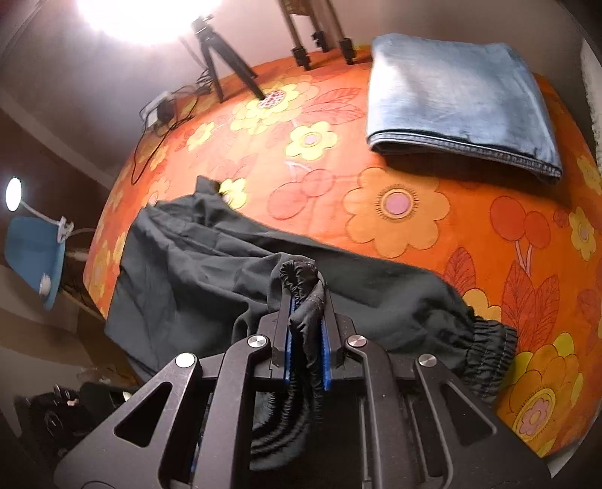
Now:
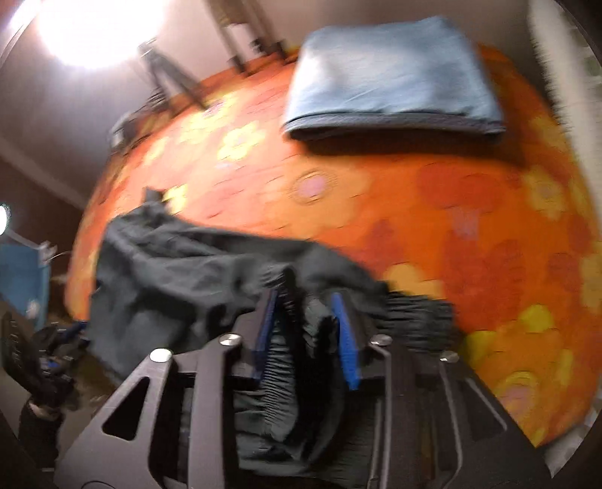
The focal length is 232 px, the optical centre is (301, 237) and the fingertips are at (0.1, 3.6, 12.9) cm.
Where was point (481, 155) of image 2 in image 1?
[538, 194]
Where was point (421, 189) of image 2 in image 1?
[492, 220]
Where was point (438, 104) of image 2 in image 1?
[514, 142]
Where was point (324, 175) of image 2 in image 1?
[407, 193]
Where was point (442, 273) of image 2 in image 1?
[503, 300]
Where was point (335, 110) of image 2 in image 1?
[424, 130]
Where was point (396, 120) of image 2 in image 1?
[478, 151]
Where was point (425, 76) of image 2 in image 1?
[499, 109]
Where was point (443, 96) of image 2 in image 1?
[517, 133]
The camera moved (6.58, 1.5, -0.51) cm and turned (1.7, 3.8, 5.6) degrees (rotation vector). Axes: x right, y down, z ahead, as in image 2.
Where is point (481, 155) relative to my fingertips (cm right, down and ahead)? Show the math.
Same point in image 1: (538, 194)
Lens distortion: too large to triangulate
Depth by eye ≈ 18.0 cm
Right of the camera ≈ 19.1 cm
Down from the camera ≈ -8.7 cm
From the fingertips = (right, down, depth) − fingertips = (19.1, -8.7, 18.0) − (0.1, 3.6, 12.9) = (19.0, -12.3, 5.1) cm
Between the fingers? no
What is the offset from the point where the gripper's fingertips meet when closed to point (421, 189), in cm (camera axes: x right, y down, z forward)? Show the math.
Same point in image 1: (492, 220)
Lens distortion: too large to triangulate
Depth by eye ≈ 19.2 cm
Right of the camera ≈ 11.1 cm
Down from the camera ≈ -4.5 cm
From the fingertips = (right, down, depth) − fingertips = (11.1, -4.5, 19.2) − (0.1, 3.6, 12.9) = (11.0, -8.1, 6.3) cm
Between the fingers? no
